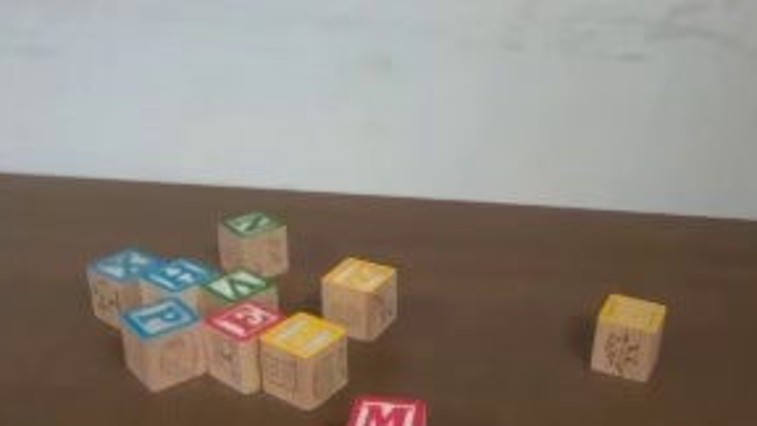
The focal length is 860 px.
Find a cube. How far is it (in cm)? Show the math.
Location: (303, 345)
Edges: (303, 314), (303, 408)
Apparent span = 408 - 314 = 94 px
Physical span ≈ 4.6 cm
Distance = focal length × physical span / apparent span = 860 × 4.6 / 94 = 42.1 cm
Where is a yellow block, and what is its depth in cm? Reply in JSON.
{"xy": [629, 311], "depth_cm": 44.2}
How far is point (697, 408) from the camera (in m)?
0.42
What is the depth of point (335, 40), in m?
0.59
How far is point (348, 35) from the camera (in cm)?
58.5
